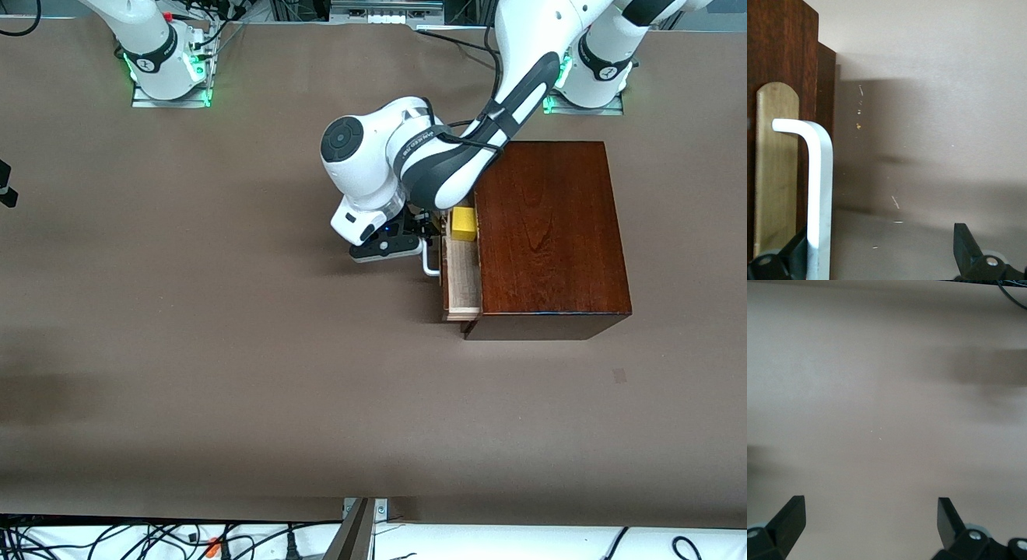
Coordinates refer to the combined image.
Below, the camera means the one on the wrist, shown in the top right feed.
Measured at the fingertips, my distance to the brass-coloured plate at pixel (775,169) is 8.6 cm.
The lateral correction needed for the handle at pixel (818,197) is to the left.
